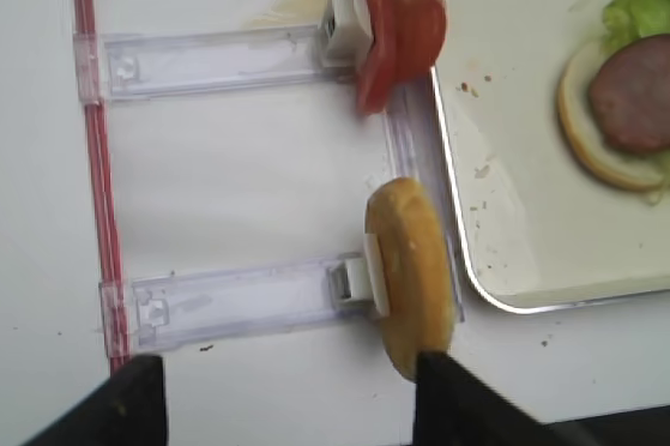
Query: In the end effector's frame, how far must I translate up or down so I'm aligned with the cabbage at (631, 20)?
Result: 7.4cm up.
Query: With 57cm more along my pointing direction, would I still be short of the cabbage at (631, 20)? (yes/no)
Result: No.
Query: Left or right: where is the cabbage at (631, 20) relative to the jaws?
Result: right
